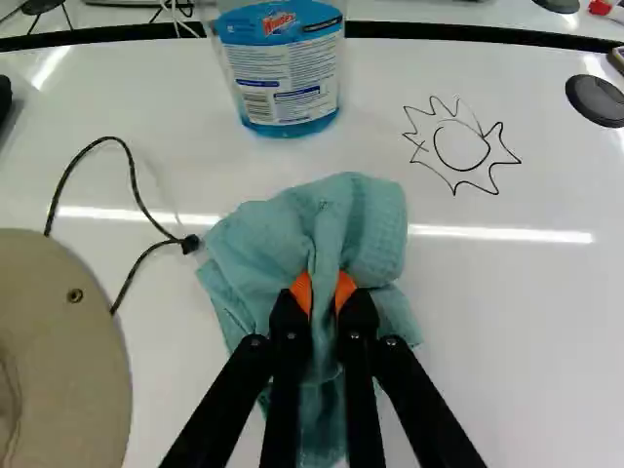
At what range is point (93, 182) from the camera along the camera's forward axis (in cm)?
24.6

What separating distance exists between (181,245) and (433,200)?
24.7 centimetres

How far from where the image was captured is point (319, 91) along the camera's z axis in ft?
0.710

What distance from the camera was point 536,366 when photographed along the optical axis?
19.0 centimetres

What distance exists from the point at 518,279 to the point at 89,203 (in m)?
0.432

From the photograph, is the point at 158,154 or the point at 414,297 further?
the point at 158,154

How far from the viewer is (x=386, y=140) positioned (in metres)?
0.262

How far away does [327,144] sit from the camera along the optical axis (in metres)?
0.260

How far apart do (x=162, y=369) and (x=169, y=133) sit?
246 millimetres

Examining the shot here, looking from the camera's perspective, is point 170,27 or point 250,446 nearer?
point 250,446

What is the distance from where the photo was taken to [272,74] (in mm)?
192

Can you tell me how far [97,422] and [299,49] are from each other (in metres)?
0.330

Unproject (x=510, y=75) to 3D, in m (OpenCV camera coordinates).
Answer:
(0.246, -0.215, 0.293)

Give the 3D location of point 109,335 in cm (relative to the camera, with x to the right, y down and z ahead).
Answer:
(-18.0, 8.0, 19.5)

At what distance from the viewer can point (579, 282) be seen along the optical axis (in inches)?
8.31

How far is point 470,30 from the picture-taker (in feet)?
1.041

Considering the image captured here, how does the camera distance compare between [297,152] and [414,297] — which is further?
[297,152]

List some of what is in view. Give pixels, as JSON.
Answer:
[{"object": "towel", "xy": [357, 218]}]
